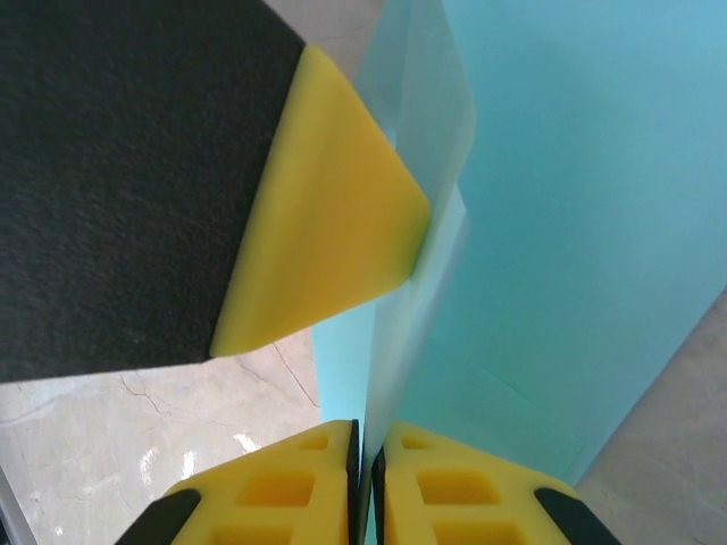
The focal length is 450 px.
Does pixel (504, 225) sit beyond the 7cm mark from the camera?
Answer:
Yes
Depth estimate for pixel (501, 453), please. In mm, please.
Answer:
Roughly 98mm.
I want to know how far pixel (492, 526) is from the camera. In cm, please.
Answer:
It's roughly 5.6cm from the lens.
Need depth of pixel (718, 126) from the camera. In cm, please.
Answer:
The camera is 7.5cm from pixel (718, 126).
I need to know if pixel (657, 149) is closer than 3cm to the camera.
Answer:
No
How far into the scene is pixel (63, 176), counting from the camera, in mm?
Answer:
Pixel (63, 176) sits about 39mm away.
